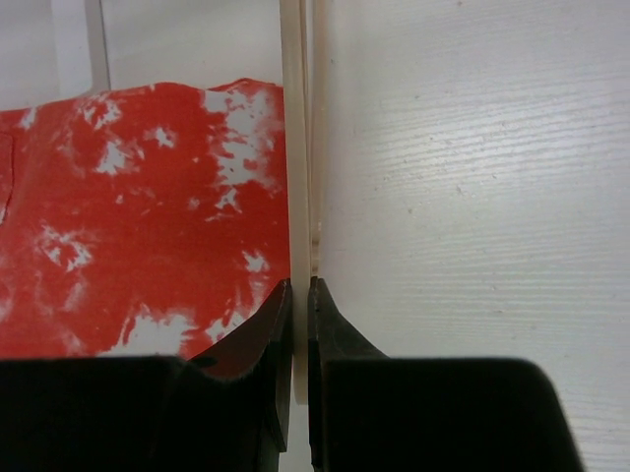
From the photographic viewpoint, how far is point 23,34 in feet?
1.112

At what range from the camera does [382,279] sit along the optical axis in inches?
9.58

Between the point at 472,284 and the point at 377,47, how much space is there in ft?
0.540

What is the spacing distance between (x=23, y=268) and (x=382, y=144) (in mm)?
253

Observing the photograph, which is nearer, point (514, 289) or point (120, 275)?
point (514, 289)

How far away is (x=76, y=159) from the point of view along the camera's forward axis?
0.813ft

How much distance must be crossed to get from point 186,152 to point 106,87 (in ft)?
0.416

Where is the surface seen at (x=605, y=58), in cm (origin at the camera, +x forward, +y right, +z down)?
(22.1, 16.6, -10.4)

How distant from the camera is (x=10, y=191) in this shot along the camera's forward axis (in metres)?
0.282

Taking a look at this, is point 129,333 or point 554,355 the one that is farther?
point 129,333

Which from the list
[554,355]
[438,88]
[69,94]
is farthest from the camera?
[69,94]

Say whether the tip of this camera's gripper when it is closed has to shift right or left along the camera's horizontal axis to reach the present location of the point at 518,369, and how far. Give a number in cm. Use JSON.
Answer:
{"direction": "right", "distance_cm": 2.3}

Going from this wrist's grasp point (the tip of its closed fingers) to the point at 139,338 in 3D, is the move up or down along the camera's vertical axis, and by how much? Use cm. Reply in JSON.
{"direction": "down", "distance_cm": 4.4}

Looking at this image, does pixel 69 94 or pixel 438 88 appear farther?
pixel 69 94

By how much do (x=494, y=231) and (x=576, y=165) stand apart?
58 mm

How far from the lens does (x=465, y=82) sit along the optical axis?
9.46 inches

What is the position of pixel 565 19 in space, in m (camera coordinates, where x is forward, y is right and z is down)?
(0.228, 0.148, -0.131)

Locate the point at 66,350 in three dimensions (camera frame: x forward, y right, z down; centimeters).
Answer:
(25.6, -16.6, 7.4)

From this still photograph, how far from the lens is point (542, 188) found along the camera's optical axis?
8.83 inches

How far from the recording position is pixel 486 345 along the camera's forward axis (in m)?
0.225

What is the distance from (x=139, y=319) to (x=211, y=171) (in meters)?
0.104

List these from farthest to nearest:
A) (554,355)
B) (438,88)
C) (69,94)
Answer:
(69,94), (438,88), (554,355)

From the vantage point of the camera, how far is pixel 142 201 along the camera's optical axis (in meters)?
0.247

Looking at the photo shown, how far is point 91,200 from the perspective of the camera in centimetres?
25.1

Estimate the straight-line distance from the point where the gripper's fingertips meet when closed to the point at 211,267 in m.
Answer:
0.106

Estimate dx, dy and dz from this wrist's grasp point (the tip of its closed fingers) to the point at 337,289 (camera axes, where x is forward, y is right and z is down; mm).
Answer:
(101, 18, 13)

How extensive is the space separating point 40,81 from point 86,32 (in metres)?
0.070
